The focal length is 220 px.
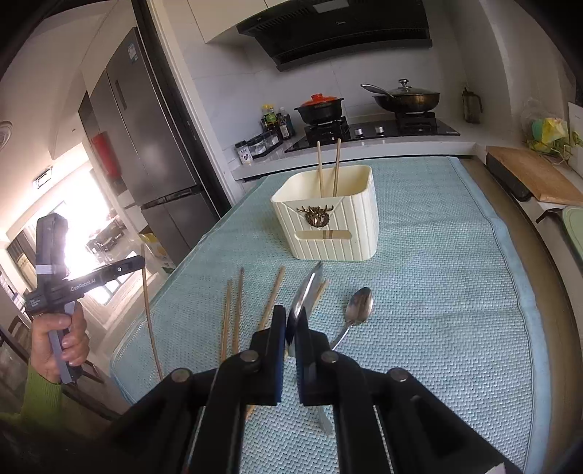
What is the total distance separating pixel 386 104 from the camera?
0.729 metres

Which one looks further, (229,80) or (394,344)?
(229,80)

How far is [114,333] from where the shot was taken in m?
2.068

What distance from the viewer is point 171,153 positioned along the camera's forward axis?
0.960m

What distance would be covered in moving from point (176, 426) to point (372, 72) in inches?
55.93

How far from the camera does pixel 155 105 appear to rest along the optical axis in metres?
0.782

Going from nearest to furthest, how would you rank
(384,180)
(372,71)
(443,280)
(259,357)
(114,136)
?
1. (259,357)
2. (443,280)
3. (384,180)
4. (372,71)
5. (114,136)

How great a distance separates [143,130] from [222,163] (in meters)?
0.577

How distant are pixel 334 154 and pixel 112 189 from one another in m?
2.710

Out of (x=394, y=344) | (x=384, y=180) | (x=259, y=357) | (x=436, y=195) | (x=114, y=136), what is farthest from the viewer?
(x=114, y=136)

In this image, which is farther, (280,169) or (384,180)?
(280,169)

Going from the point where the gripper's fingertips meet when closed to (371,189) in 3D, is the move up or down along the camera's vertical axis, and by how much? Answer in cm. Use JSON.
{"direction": "up", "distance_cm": 13.7}

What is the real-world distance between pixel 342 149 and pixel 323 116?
0.306 meters

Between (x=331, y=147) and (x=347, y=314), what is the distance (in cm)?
69.5

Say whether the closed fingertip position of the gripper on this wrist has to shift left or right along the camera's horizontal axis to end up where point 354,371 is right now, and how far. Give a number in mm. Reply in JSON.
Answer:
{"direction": "right", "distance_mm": 23}

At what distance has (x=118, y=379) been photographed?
0.997 feet

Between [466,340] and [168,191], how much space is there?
1.437 m

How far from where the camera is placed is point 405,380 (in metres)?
0.062

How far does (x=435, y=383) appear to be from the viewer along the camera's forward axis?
17.8cm

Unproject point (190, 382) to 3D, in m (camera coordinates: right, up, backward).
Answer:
(-0.035, -0.046, -0.064)

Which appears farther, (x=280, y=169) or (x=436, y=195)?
(x=280, y=169)

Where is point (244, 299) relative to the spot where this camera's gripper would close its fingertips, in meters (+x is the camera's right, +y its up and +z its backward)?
(-0.080, -0.048, -0.262)

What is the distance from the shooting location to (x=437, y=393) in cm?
16.7

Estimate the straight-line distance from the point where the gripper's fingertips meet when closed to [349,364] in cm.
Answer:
6.0

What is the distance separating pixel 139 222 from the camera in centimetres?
219.7

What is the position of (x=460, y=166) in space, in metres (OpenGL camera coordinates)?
(0.538, 0.268, -0.504)

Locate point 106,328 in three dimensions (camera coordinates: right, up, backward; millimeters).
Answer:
(-2485, -1044, -2172)
